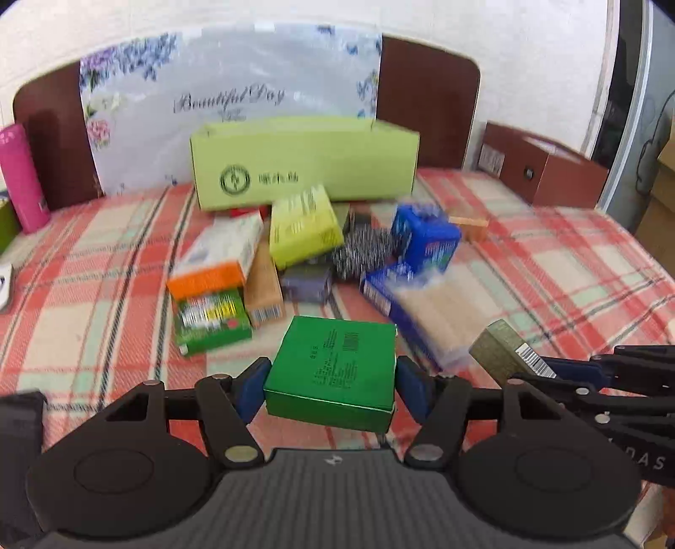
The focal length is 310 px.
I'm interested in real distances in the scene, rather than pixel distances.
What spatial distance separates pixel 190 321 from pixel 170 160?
33.9 centimetres

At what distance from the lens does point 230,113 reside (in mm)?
411

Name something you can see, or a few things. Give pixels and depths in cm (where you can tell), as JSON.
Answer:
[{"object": "steel scourer", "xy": [363, 249], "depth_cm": 27.8}, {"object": "flat dark green box", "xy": [338, 363], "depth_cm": 13.9}, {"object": "blue mint box", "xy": [426, 237], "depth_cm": 28.6}, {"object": "plaid tablecloth", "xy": [106, 270], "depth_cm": 28.2}, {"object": "long light-green open box", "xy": [304, 165], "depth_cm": 34.4}, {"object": "pink bottle", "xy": [21, 178]}]

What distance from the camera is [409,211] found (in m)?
0.308

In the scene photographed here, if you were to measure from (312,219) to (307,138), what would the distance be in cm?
10.9

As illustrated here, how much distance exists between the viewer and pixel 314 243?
0.893ft

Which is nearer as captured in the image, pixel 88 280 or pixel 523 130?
pixel 88 280

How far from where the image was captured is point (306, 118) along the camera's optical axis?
0.447 m

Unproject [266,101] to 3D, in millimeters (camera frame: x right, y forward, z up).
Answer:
(-102, 413, 282)

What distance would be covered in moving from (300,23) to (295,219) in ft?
1.114

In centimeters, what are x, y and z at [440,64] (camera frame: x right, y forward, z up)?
(18.8, 42.8, 38.9)

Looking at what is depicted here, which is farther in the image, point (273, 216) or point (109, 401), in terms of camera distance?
point (273, 216)

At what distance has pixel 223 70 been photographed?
1.184 ft

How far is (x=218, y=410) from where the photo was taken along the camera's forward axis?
3.14 inches

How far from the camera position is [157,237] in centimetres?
33.1

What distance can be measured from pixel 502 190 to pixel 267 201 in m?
0.432

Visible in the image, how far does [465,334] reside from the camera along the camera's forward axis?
0.759 feet

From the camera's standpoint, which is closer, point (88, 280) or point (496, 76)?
point (88, 280)
